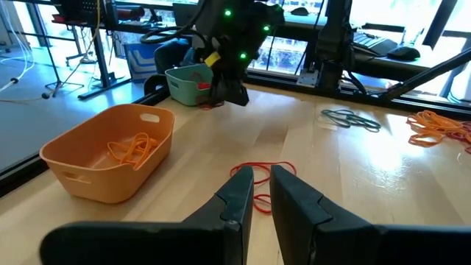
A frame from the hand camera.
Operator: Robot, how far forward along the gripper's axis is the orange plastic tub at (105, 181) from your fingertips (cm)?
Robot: Roughly 11.5cm.
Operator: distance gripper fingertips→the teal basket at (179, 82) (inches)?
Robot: Something like 16.8in.
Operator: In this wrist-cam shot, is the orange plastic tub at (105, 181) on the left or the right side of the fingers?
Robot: The orange plastic tub at (105, 181)? left.
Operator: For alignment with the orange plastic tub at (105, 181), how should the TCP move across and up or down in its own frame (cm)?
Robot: It's 14.6cm to the left and 7.2cm down.
